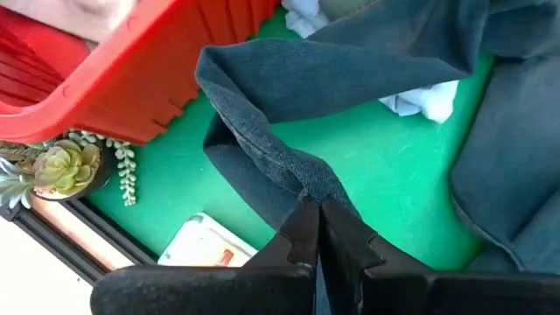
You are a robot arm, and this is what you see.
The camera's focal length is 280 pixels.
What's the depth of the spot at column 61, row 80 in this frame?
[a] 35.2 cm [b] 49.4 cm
a
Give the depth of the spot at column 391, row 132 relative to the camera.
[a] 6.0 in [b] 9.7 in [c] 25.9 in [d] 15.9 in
d
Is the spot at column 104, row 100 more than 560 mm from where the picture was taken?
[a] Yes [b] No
b
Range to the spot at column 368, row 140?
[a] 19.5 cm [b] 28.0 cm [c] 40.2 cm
c
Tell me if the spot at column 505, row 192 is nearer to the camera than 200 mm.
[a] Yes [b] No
b
